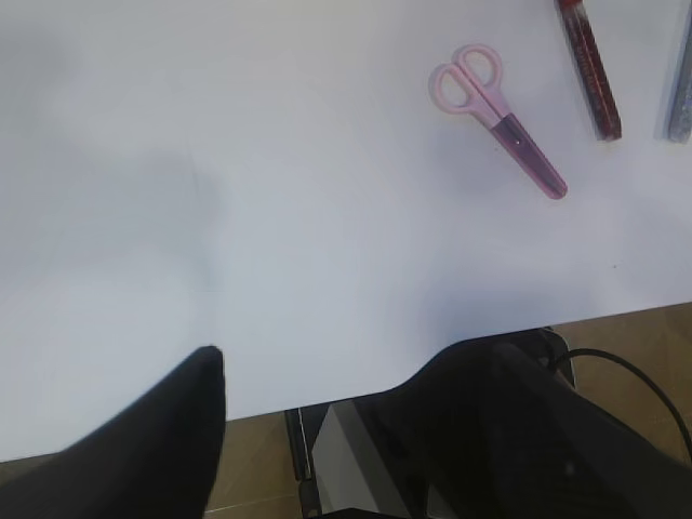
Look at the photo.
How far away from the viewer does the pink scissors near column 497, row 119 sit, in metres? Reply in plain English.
It's 0.37 metres away.
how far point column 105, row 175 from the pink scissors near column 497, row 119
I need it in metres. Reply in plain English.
Around 0.26 metres, point to point.
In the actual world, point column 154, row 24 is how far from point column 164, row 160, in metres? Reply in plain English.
About 0.09 metres, straight-line.
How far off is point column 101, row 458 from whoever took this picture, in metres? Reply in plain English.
Close to 0.08 metres.
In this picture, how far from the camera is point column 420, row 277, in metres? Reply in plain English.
That's 0.36 metres.
